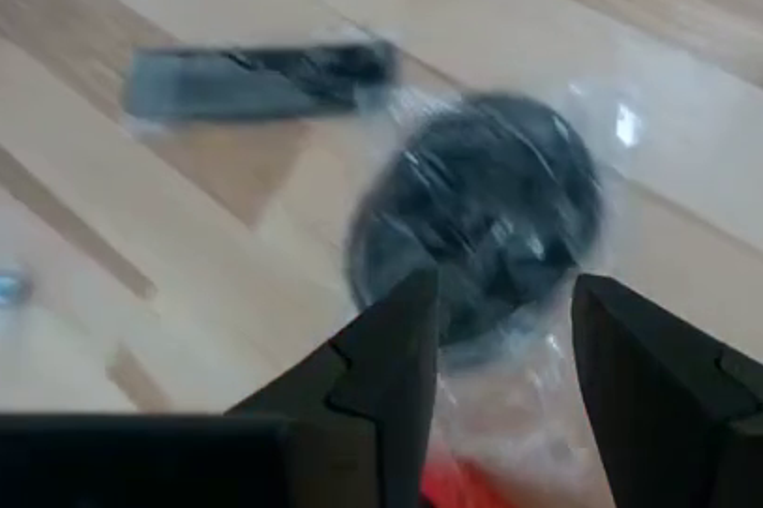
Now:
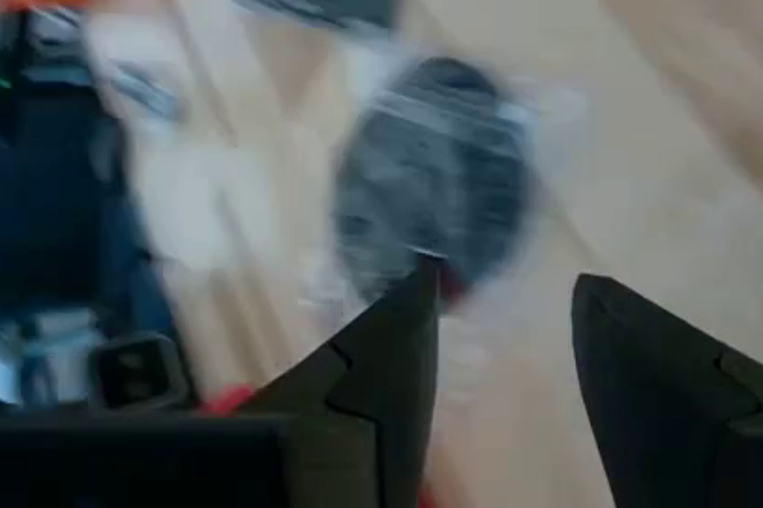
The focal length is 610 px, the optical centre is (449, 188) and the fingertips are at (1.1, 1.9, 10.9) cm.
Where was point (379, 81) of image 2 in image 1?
[386, 145]
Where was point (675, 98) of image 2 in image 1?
[704, 65]
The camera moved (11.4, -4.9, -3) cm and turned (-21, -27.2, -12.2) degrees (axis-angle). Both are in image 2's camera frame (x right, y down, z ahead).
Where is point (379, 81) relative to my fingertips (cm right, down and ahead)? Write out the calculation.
Match in image 1: (386, 145)
Lens distortion: small
Without the rotation = (386, 145) rotated by (21, 27.2, 12.2) degrees = (739, -93)
Disparity in x = 739 - 379 = 360 px
Pixels from centre = 739 - 449 = 290 px
Depth = (focal length * move right - pixels from centre * move ahead) / disparity = (610 * 11.4 - 290 * (-3)) / 360 = (6954 - (-870)) / 360 = 7824 / 360 = 21.7 cm
Right of the camera = (x - centre x) * depth / focal length = (379 - 449) * 21.7 / 610 = -2.5 cm
Down from the camera = (y - centre y) * depth / focal length = (81 - 188) * 21.7 / 610 = -3.8 cm
Offset = (right, down, depth) - fingertips = (-2.5, -3.8, 21.7) - (1.1, 1.9, 10.9) = (-3.6, -5.7, 10.8) cm
Would the fingertips close on that exact spot? no
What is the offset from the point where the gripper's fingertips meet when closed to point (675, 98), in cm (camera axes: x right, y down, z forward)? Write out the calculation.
Match in image 1: (704, 65)
Lens distortion: small
Without the rotation = (704, 65) rotated by (21, 27.2, 12.2) degrees = (1365, -191)
Disparity in x = 1365 - 675 = 690 px
Pixels from centre = 1365 - 449 = 916 px
Depth = (focal length * move right - pixels from centre * move ahead) / disparity = (610 * 11.4 - 916 * (-3)) / 690 = (6954 - (-2748)) / 690 = 9702 / 690 = 14.1 cm
Right of the camera = (x - centre x) * depth / focal length = (675 - 449) * 14.1 / 610 = 5.2 cm
Down from the camera = (y - centre y) * depth / focal length = (98 - 188) * 14.1 / 610 = -2.1 cm
Offset = (right, down, depth) - fingertips = (5.2, -2.1, 14.1) - (1.1, 1.9, 10.9) = (4.1, -4.0, 3.2) cm
Would the fingertips close on that exact spot? no
